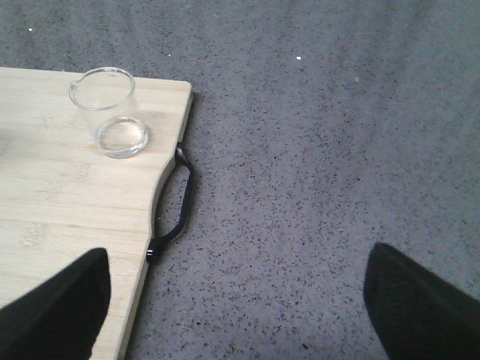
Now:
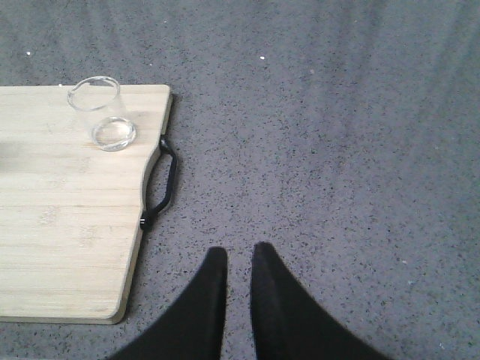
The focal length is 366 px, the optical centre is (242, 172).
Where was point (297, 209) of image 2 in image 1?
[339, 251]
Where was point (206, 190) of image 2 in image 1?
[228, 215]
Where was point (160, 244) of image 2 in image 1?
[168, 283]
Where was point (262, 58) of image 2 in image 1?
[298, 58]
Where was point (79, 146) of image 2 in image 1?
[80, 148]
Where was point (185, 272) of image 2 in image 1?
[198, 324]
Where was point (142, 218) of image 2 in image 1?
[149, 249]
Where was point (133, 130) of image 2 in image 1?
[145, 135]
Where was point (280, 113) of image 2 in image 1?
[318, 127]
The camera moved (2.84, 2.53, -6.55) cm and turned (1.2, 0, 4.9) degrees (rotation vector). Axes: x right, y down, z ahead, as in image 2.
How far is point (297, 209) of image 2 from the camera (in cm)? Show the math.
Match in image 1: (339, 251)
Lens distortion: small
With the camera's turn undone = (339, 251) rotated by (-1.2, 0, -4.9) degrees = (346, 250)
Shift in x = 346 - 297 = 49 px
Pixels from centre = 346 - 242 = 104 px
Depth = (focal length * move right - pixels from centre * move ahead) / shift = (366 * 2.84 - 104 * (-6.55)) / 49 = (1039.44 - (-681.2)) / 49 = 1720.64 / 49 = 35.1 cm
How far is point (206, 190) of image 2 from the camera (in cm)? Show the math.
Match in image 1: (228, 215)
Lens distortion: small
With the camera's turn undone = (228, 215) rotated by (-1.2, 0, -4.9) degrees = (232, 224)
Shift in y = 224 - 190 = 34 px
Pixels from centre = 224 - 172 = 52 px
Depth = (focal length * move down - pixels from centre * move ahead) / shift = (366 * 2.53 - 52 * (-6.55)) / 34 = (925.98 - (-340.6)) / 34 = 1266.58 / 34 = 37.3 cm
